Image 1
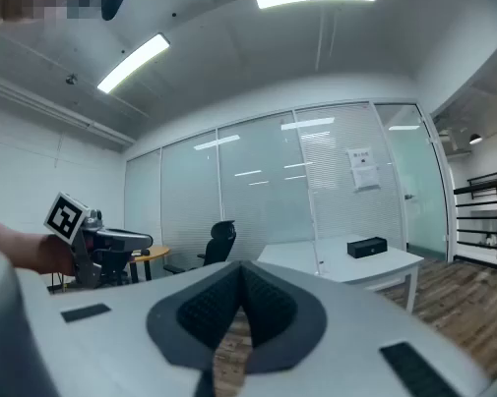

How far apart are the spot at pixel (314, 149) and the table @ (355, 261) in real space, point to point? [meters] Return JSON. {"answer_m": 1.28}
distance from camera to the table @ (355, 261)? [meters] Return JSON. {"answer_m": 0.79}
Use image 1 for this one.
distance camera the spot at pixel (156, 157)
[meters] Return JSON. {"answer_m": 2.23}
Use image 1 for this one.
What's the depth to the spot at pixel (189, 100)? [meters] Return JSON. {"answer_m": 2.18}
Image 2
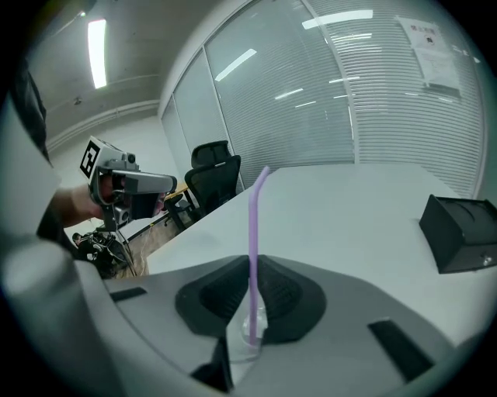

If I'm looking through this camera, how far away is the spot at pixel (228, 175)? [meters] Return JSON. {"answer_m": 0.95}
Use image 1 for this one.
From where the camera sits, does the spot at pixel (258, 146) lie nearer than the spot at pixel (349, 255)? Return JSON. {"answer": false}
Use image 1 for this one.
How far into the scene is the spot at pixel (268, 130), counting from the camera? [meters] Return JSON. {"answer_m": 1.79}
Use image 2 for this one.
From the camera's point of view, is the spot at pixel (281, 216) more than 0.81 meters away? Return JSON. {"answer": false}
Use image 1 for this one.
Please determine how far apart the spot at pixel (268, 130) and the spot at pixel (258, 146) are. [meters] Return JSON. {"answer_m": 0.26}
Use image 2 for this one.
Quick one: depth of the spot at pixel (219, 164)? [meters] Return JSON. {"answer_m": 0.83}
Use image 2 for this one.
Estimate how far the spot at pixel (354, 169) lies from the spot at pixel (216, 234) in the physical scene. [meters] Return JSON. {"answer_m": 0.72}
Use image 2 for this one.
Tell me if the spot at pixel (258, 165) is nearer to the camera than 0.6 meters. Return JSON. {"answer": false}
